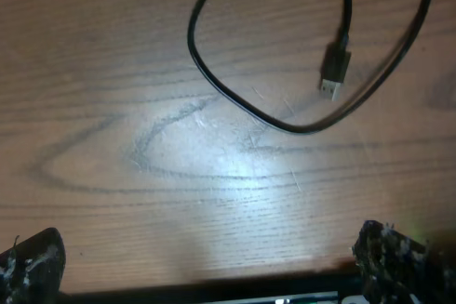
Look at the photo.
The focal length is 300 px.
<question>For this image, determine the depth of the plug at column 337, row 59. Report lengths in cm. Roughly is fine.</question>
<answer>That's 21 cm.</answer>
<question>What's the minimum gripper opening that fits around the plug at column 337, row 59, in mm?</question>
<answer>Close to 16 mm.</answer>
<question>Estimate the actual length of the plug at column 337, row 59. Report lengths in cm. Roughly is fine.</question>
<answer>around 4 cm</answer>
